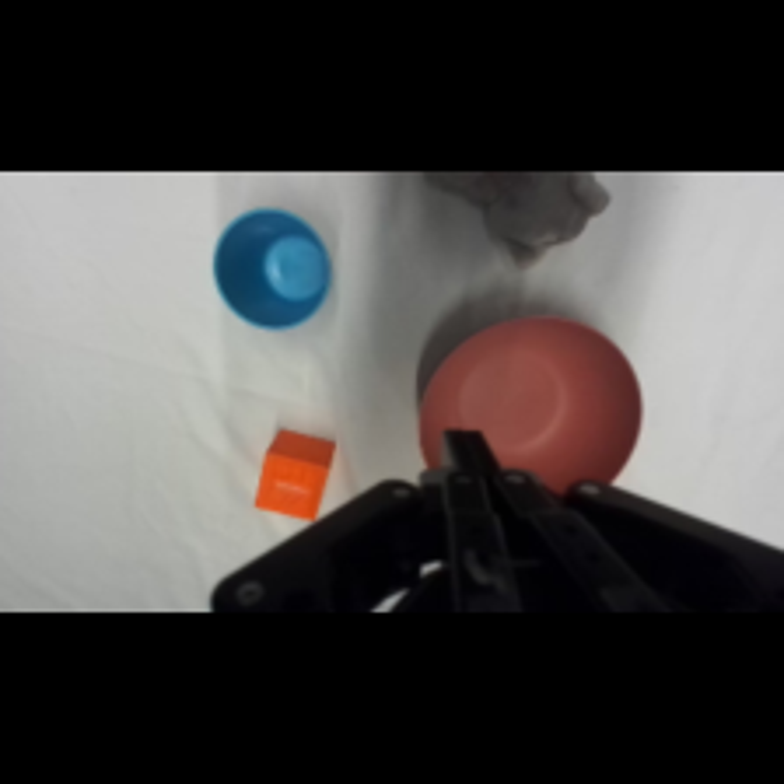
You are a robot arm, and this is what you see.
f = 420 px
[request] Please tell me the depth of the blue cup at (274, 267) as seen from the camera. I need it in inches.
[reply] 14.0 inches from the camera.
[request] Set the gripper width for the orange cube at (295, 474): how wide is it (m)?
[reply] Just about 0.056 meters.
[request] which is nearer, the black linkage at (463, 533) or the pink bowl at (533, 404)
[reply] The black linkage sits closer.
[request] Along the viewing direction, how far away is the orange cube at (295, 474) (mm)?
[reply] Its depth is about 361 millimeters.
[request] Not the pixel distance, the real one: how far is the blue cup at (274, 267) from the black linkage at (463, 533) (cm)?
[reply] Estimated: 32.1 centimeters.
